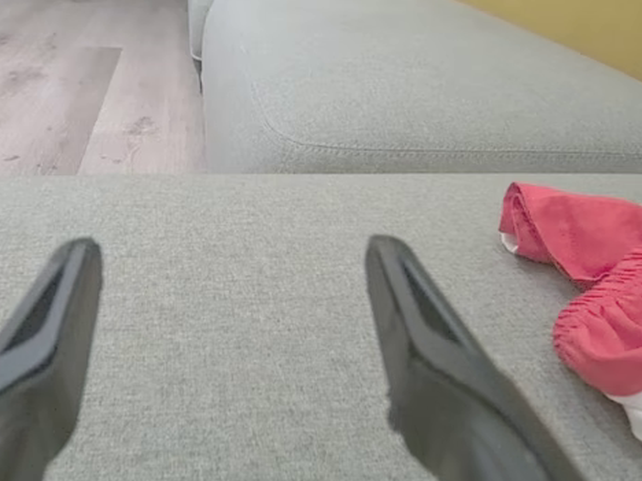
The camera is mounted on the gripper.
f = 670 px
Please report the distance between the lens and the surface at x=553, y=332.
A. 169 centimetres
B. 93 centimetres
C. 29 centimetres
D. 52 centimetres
C
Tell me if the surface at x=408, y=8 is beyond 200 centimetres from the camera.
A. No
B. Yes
A
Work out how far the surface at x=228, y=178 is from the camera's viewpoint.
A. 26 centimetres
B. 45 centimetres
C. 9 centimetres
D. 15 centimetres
B
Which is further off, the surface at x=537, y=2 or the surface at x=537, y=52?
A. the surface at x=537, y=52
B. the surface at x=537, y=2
B
